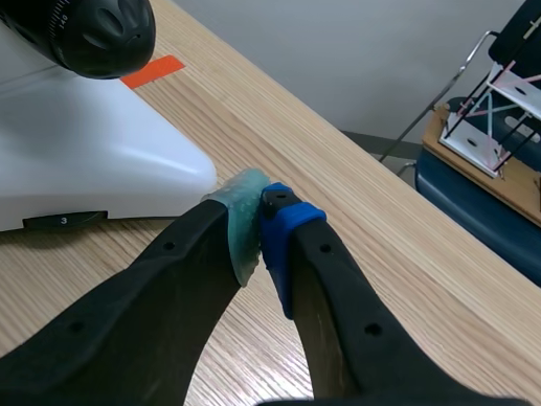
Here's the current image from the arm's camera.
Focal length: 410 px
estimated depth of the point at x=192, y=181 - 26 cm.
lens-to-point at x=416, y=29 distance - 111 cm.
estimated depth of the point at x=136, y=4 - 18 cm.
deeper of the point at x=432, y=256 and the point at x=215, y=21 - The point at x=215, y=21.
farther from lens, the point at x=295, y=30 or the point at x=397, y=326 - The point at x=295, y=30.
